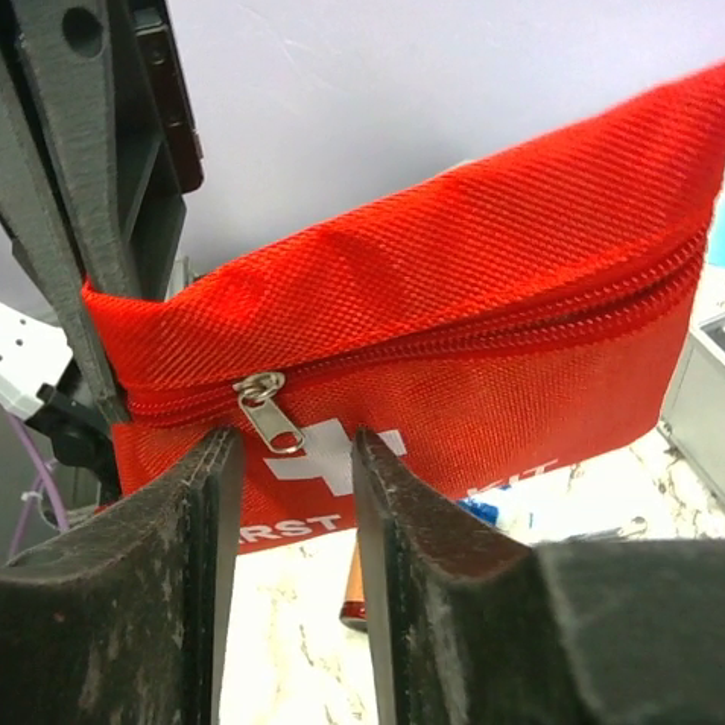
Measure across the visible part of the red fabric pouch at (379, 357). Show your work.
True span: about 13.5 cm
Opposite edges: (118, 451), (703, 242)
Apparent span = sqrt((703 - 118)^2 + (451 - 242)^2) = 621 px
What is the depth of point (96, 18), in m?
0.122
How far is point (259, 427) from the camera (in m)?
0.135
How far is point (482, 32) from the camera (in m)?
0.593
